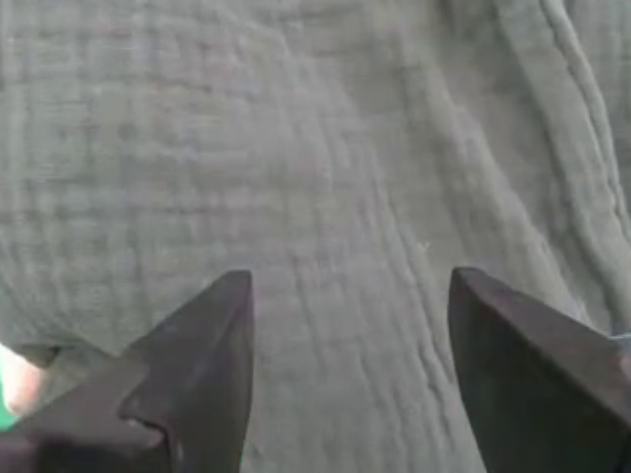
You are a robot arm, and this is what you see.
closest between point x=188, y=390 and point x=497, y=454: Point x=188, y=390.
point x=604, y=462 camera distance: 6.8 centimetres.
Euclidean distance point x=604, y=462 to point x=188, y=390: 4.3 centimetres.
